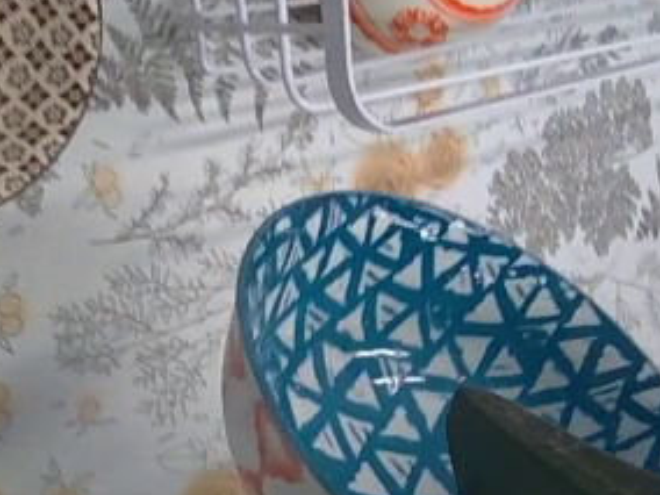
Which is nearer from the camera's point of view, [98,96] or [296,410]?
[296,410]

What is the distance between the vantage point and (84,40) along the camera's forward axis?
273 mm

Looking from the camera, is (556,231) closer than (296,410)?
No

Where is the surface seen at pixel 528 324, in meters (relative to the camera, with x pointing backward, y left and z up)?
(-0.237, -0.049, -0.019)

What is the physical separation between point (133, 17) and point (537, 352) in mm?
202

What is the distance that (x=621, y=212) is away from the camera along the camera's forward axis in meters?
0.59

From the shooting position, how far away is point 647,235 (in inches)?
24.18

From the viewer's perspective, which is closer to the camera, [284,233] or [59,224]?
[284,233]

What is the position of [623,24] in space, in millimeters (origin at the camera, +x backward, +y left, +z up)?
(-557, -165, 127)

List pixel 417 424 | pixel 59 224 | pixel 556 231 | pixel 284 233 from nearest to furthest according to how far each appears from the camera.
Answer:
pixel 284 233, pixel 417 424, pixel 59 224, pixel 556 231

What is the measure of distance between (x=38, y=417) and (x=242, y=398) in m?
0.20

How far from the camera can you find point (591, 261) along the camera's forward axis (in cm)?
57.7

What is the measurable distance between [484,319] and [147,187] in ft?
0.56

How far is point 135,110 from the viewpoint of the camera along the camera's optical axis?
352 mm

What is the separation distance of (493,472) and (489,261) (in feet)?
0.36

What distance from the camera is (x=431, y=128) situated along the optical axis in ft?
1.53

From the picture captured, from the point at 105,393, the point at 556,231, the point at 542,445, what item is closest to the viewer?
the point at 542,445

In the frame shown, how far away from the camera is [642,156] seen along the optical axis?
59.4 centimetres

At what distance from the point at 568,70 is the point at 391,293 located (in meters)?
0.34

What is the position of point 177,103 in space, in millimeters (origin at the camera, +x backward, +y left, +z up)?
(-365, 61, 58)

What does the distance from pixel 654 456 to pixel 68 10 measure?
20.3 cm

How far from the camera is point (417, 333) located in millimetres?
238

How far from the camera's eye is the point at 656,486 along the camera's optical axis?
10.4cm
